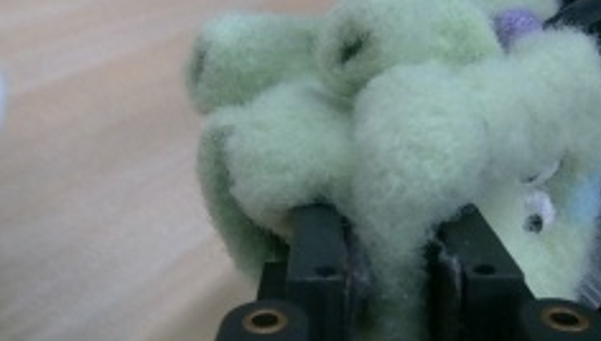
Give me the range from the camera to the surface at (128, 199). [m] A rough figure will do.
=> 0.19 metres or so.
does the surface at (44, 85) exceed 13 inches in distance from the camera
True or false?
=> false
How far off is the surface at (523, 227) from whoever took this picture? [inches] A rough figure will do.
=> It's 4 inches away.
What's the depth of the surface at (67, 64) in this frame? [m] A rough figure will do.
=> Looks like 0.21 metres.
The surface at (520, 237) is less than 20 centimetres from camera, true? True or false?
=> true
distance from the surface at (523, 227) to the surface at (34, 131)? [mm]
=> Estimated: 166 millimetres.
